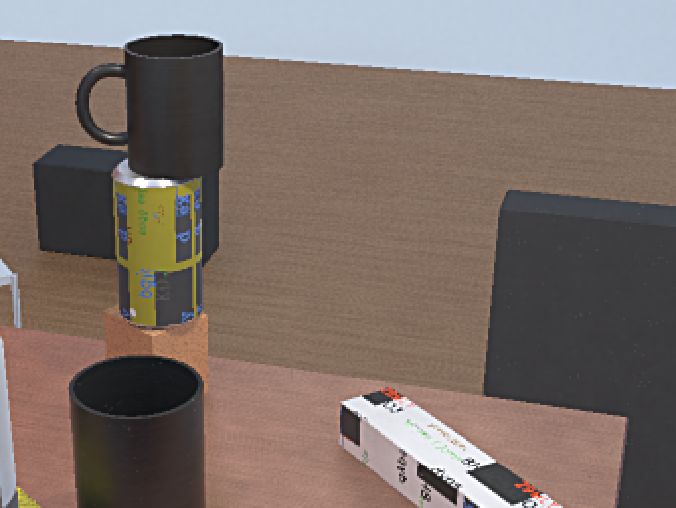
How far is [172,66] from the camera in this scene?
0.931 meters

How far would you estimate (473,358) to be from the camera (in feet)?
9.640

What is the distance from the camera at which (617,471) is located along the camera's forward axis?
3.208 feet

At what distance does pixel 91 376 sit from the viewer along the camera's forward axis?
861 millimetres

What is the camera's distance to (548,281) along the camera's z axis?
5.965ft

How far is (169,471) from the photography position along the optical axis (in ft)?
2.696
